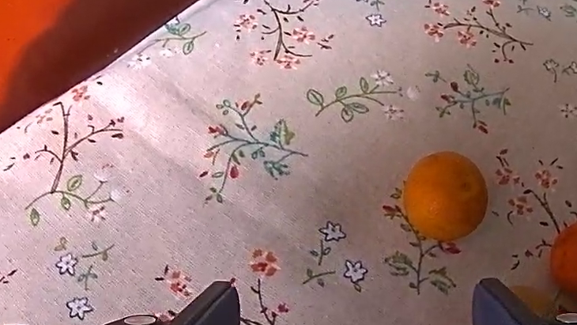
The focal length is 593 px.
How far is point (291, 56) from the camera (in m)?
0.287
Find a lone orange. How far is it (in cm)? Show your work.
Location: (445, 195)
Edges: (445, 151), (445, 243)
Span in the image = 243 − 151 = 92 px
True span ≈ 3.6 cm
Depth = focal length × true span / span in the image = 593 × 3.6 / 92 = 23.2 cm
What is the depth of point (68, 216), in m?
0.216
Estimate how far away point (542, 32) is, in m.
0.323
